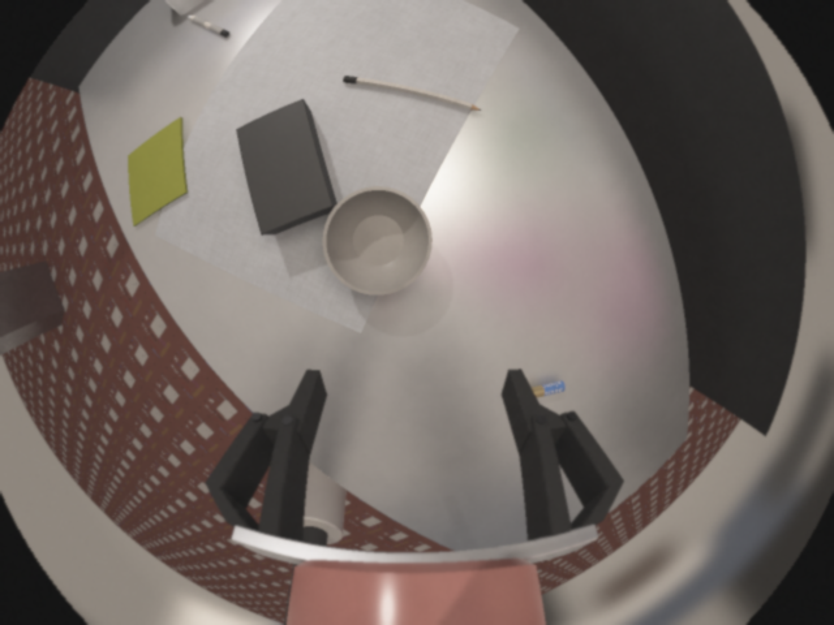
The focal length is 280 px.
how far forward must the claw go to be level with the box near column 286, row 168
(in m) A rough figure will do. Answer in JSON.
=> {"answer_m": 0.13}
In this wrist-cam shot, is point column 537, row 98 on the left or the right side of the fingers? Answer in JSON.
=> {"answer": "right"}
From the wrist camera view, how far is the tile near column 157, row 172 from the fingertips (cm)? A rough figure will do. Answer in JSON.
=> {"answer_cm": 36}
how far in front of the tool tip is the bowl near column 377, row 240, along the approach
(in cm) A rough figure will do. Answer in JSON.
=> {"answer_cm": 15}
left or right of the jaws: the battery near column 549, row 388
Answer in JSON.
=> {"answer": "right"}
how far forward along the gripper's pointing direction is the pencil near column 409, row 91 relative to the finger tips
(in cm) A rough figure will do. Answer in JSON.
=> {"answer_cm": 19}
